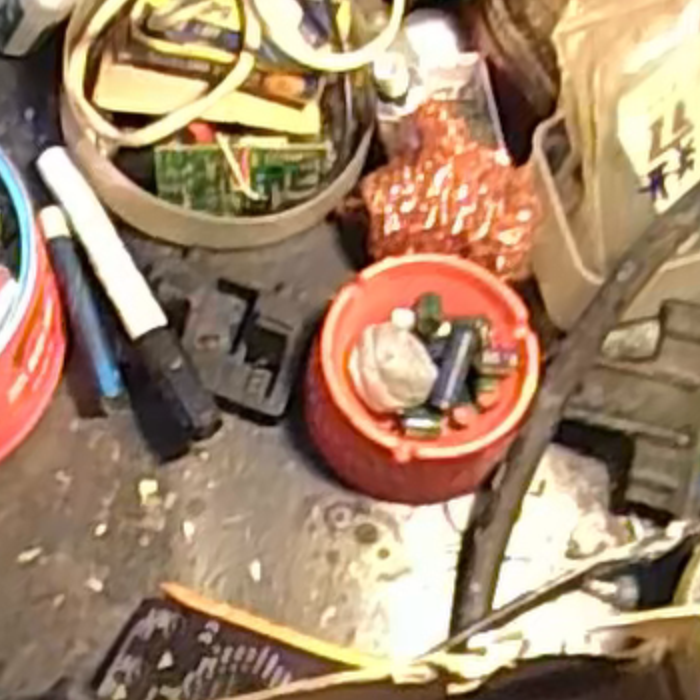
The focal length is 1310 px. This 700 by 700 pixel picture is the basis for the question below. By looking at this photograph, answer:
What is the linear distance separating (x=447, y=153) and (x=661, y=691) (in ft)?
0.780

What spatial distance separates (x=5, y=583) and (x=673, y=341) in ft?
0.843

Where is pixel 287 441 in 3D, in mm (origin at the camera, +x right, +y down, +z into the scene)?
(-24, 35, 507)

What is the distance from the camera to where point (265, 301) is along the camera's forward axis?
0.516 m

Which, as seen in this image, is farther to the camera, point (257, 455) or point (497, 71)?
point (497, 71)

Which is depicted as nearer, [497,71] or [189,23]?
[189,23]

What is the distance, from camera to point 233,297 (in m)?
0.520

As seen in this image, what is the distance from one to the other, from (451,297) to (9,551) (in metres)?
0.189

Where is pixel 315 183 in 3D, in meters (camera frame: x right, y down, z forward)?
(-0.014, -0.066, 0.510)

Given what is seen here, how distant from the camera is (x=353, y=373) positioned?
18.64 inches

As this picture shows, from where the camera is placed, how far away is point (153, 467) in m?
0.496

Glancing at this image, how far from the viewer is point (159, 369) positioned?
0.482 m

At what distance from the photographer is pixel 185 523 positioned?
0.486 m

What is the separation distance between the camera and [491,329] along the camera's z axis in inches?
19.42

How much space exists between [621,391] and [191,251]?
0.179 metres

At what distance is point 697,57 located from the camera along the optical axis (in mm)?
478

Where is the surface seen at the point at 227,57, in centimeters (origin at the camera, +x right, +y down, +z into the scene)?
(-4.8, -11.5, 50.7)

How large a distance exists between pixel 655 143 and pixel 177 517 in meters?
0.226

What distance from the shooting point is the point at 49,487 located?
1.610ft

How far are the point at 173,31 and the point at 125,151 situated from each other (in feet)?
0.168
